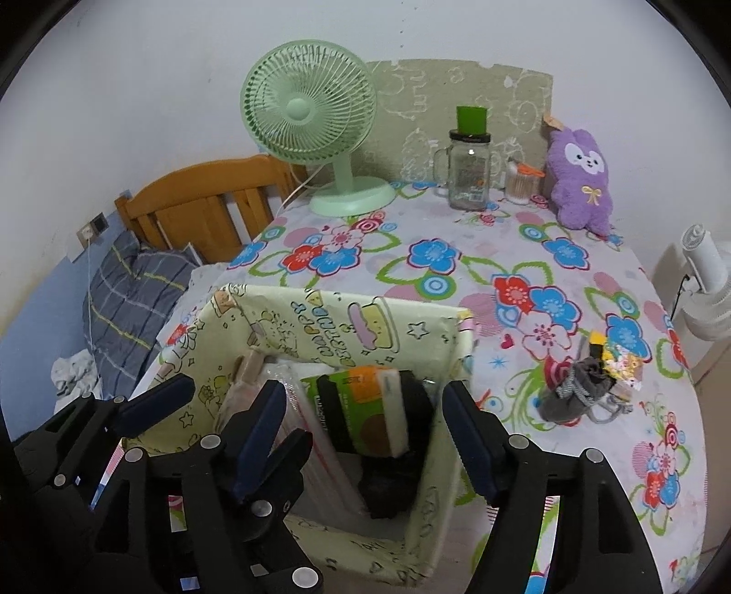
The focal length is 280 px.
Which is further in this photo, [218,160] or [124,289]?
[124,289]

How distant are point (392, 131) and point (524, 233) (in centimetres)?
34.8

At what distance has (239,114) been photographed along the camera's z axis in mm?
525

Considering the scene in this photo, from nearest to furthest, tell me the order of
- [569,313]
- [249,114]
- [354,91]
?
[569,313]
[354,91]
[249,114]

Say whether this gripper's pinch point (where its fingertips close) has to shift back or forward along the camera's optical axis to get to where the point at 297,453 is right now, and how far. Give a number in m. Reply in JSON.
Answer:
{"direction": "back", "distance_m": 0.029}

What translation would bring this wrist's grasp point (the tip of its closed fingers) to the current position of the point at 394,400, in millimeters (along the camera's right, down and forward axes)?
(17, 14, 29)

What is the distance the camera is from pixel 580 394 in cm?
15.8

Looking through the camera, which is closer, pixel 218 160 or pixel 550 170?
pixel 550 170

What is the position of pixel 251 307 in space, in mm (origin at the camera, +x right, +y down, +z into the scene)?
(-92, -5, 220)

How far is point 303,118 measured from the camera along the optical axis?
12.79 inches

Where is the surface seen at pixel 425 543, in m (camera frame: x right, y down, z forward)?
(0.025, 0.093, 0.083)

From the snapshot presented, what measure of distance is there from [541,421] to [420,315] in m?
0.150

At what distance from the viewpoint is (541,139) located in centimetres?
41.0

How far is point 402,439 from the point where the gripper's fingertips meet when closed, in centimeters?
4.9

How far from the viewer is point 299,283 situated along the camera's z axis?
36.5 centimetres

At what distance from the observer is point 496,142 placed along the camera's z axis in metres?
0.456

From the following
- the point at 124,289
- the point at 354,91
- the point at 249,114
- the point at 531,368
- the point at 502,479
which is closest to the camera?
the point at 502,479

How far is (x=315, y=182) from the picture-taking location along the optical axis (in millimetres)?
641

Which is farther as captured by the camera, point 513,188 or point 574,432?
point 513,188

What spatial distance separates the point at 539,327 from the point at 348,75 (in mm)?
399

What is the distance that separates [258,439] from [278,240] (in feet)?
1.410

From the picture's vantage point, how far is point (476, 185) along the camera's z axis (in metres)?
0.410

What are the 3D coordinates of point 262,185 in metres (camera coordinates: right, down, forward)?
(-0.262, -0.331, 0.644)

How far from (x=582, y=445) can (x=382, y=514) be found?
6.99 inches

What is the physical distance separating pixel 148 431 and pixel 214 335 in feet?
0.312

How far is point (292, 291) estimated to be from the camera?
19.6cm

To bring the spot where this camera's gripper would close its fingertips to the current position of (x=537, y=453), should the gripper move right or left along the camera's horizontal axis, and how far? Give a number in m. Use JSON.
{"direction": "right", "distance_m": 0.050}
